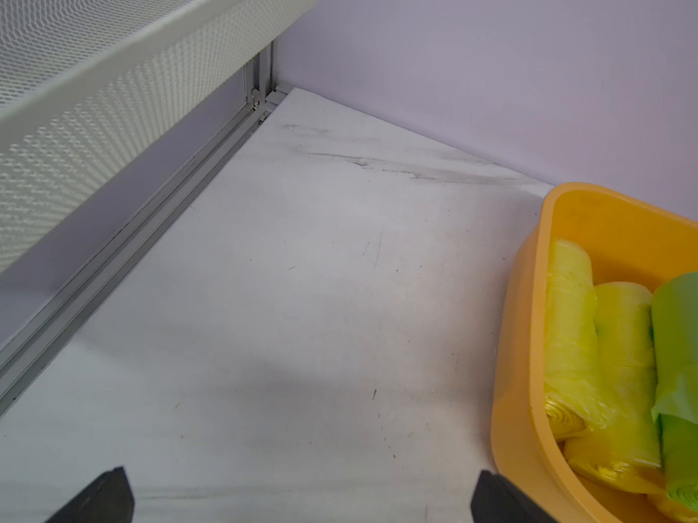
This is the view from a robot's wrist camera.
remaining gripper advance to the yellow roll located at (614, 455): 7.1 cm
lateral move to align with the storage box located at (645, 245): right: 27.3 cm
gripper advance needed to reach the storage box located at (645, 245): 21.0 cm
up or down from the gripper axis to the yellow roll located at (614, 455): down
